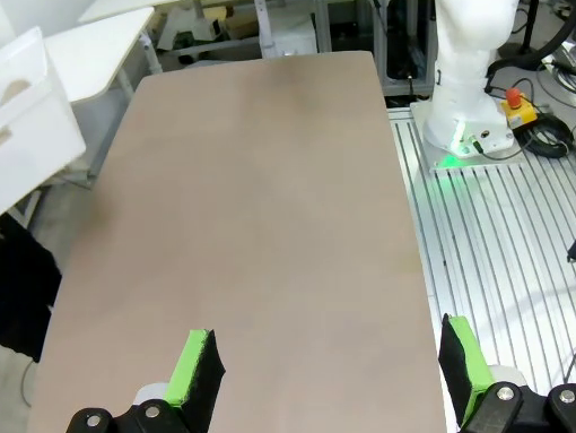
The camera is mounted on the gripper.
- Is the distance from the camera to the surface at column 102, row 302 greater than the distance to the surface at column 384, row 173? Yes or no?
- No.
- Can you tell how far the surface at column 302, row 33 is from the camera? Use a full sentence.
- The z-distance from the camera to the surface at column 302, row 33 is 195.3 centimetres.
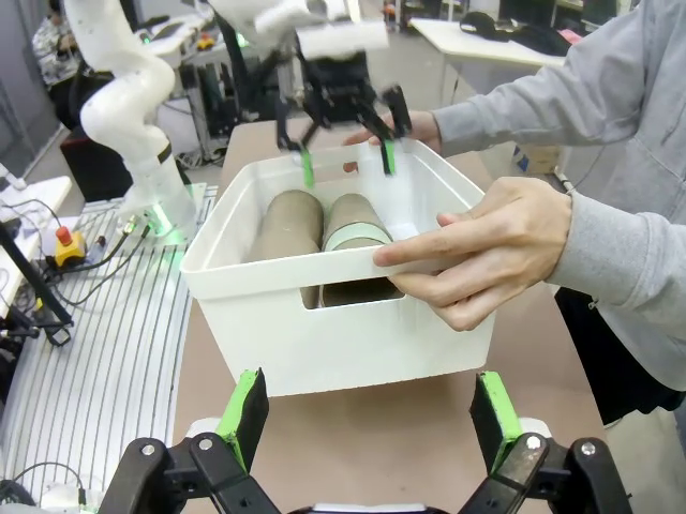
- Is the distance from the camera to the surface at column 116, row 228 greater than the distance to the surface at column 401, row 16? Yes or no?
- No.
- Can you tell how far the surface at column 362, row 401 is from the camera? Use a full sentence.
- The z-distance from the camera to the surface at column 362, row 401 is 49.2 centimetres.
